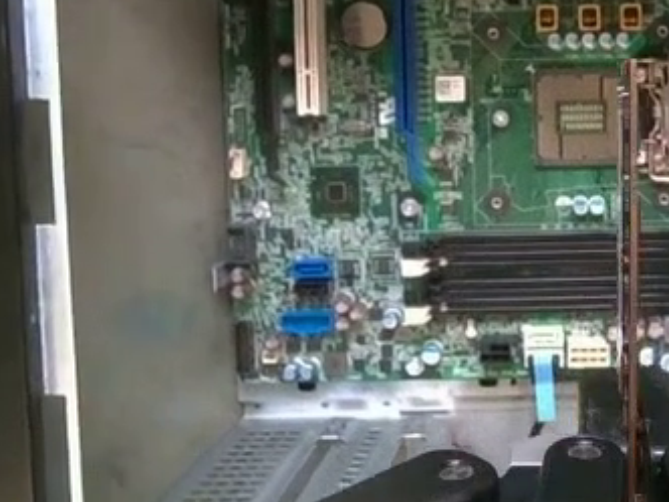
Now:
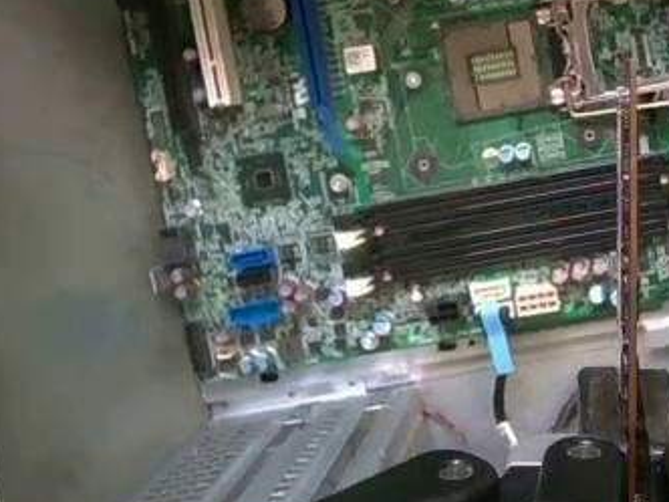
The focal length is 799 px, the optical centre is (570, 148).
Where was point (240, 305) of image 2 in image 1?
[292, 312]
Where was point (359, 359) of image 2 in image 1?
[400, 383]
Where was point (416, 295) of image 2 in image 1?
[470, 330]
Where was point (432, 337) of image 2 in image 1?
[476, 372]
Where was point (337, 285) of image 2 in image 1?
[391, 307]
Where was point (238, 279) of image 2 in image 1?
[295, 287]
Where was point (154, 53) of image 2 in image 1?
[247, 50]
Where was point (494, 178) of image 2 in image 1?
[564, 226]
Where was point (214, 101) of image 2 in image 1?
[303, 110]
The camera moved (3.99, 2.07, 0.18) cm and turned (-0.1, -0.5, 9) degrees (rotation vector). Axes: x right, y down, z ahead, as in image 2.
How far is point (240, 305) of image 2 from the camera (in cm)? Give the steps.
Match in image 1: (292, 312)
Lens distortion: small
With the camera's turn undone = (292, 312) rotated by (0.1, 0.5, -9) degrees = (329, 351)
Disparity in x = 329 - 240 = 89 px
Pixels from centre = 329 - 570 = -241 px
Depth = (focal length * move right - pixels from centre * move ahead) / disparity = (799 * 3.99 - (-241) * 0.18) / 89 = (3188.01 - (-43.38)) / 89 = 3231.39 / 89 = 36.3 cm
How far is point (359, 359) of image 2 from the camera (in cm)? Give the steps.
Match in image 1: (400, 383)
Lens distortion: small
With the camera's turn undone = (400, 383) rotated by (0.1, 0.5, -9) degrees = (446, 404)
Disparity in x = 446 - 359 = 87 px
Pixels from centre = 446 - 570 = -124 px
Depth = (focal length * move right - pixels from centre * move ahead) / disparity = (799 * 3.99 - (-124) * 0.18) / 87 = (3188.01 - (-22.32)) / 87 = 3210.33 / 87 = 36.9 cm
